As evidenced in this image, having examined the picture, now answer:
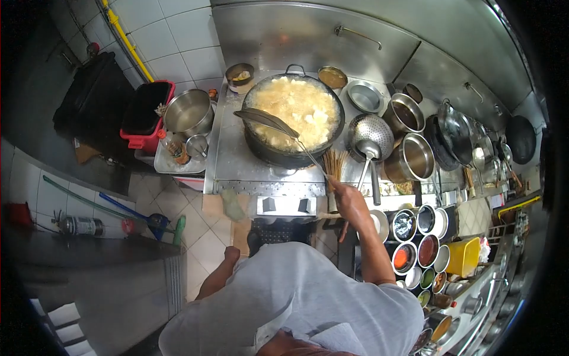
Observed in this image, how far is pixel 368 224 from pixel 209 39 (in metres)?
1.125

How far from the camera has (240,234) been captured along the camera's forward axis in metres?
1.370

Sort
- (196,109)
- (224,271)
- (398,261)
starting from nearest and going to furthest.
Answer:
(224,271) < (398,261) < (196,109)

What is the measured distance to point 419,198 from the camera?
739mm

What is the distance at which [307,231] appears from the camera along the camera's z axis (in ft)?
4.517

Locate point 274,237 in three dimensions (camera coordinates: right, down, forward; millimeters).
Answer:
(-16, 532, 1359)

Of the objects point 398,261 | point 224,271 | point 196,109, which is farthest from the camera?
point 196,109

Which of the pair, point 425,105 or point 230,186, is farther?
point 425,105

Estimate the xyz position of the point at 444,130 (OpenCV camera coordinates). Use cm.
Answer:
(111.7, -25.5, 79.9)

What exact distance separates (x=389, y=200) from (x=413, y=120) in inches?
18.59

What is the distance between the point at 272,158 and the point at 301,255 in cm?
52.8

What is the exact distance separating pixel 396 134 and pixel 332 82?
1.457 feet

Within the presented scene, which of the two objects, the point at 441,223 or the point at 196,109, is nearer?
the point at 441,223

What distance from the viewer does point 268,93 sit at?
30.10 inches

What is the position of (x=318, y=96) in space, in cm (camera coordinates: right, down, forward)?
(19.0, -32.9, 77.0)

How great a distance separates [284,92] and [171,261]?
1.273m

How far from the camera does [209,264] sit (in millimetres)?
1262

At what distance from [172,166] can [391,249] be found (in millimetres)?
1144

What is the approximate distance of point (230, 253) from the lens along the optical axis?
690 mm

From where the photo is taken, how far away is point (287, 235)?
1369 millimetres

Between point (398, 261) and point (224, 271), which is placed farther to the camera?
point (398, 261)

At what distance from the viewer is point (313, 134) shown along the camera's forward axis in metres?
0.719

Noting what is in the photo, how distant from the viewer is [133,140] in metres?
0.825
